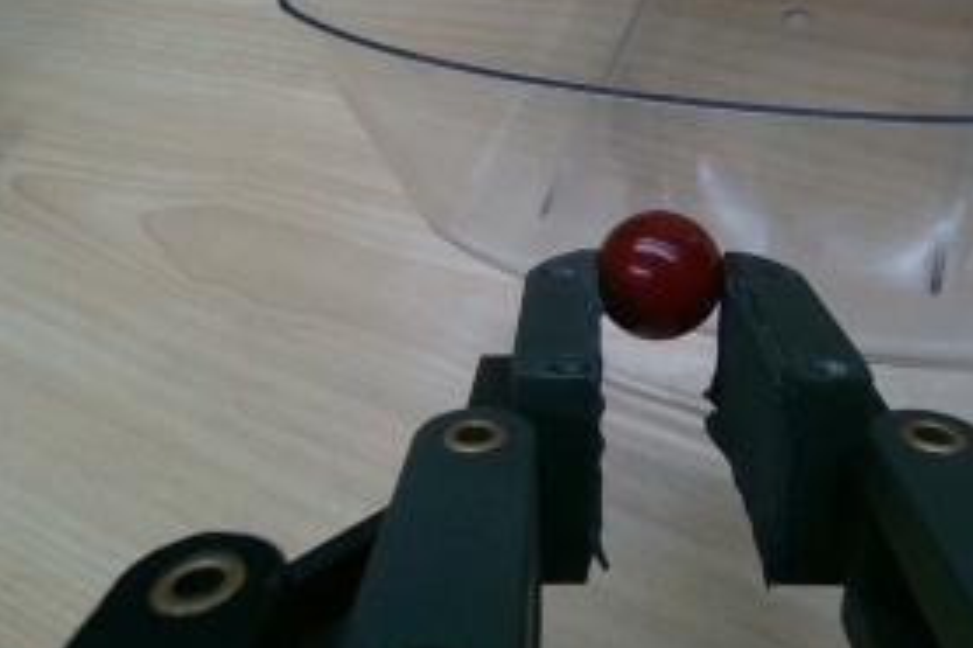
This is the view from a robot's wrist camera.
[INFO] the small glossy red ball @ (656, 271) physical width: 1.7 cm
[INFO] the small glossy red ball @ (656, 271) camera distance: 10.1 cm
